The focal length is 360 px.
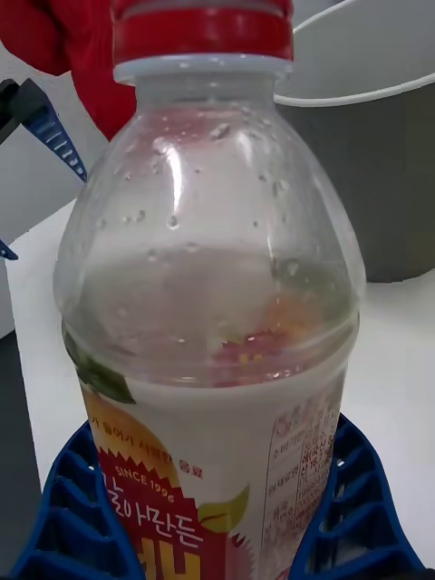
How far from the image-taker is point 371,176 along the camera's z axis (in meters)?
0.28

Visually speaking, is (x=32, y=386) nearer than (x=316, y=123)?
No

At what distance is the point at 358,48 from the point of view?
1.198 feet

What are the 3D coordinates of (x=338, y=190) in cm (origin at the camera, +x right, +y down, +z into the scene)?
(10.8, -8.8, 30.7)

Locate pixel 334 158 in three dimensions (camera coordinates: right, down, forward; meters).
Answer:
(0.095, -0.105, 0.277)

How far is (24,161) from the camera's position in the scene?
1184 mm

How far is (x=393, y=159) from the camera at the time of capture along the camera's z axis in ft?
0.86

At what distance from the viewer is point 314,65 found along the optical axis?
0.37 meters

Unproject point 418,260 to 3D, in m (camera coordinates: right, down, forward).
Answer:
(0.212, -0.034, 0.367)

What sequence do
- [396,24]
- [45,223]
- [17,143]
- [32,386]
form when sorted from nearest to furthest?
[396,24], [32,386], [45,223], [17,143]

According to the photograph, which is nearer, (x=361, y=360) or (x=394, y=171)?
(x=394, y=171)

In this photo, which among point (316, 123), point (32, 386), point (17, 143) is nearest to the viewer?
point (316, 123)

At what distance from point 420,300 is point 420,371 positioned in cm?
8.2

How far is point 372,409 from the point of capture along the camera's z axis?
32.4 cm

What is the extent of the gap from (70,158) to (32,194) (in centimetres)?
104.5

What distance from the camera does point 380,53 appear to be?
36.4cm

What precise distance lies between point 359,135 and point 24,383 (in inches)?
19.60

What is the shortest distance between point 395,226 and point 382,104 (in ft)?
0.42

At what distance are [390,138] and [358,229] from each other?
104 millimetres

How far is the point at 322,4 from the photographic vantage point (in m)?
1.54

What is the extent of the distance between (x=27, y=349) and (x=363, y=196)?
19.79 inches

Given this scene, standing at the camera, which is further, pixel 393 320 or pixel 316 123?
pixel 393 320

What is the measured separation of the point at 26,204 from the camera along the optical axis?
4.064 ft
